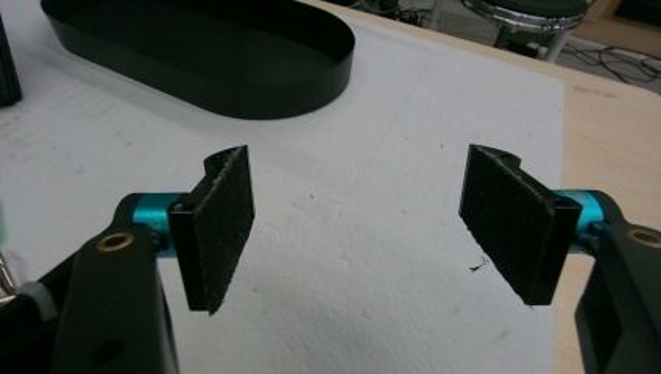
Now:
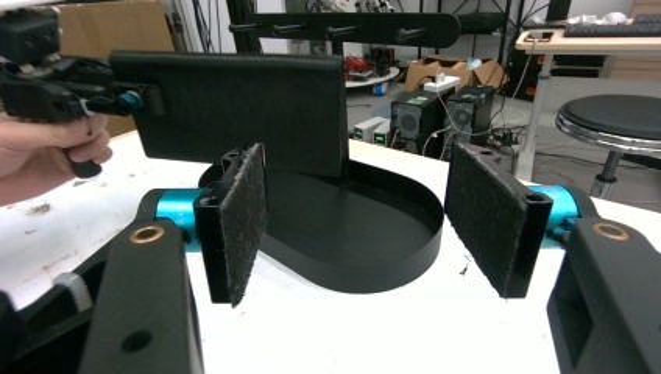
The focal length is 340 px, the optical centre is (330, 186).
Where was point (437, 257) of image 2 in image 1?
[350, 85]
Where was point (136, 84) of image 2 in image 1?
out of view
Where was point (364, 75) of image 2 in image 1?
out of view
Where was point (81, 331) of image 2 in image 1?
on the gripper
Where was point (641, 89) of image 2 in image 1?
out of view
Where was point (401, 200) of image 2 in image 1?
[309, 37]
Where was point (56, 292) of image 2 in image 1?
on the gripper
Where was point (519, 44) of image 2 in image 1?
out of view
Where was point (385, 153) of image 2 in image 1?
out of view
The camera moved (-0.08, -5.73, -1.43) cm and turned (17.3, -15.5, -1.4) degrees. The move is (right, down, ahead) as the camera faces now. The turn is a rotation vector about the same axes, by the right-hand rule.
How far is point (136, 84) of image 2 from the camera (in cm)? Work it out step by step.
Match in image 1: out of view, so can't triangulate
Estimated depth ≈ 27.0 cm
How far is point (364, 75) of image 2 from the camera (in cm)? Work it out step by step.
Match in image 1: out of view, so can't triangulate
Estimated depth ≈ 291.9 cm
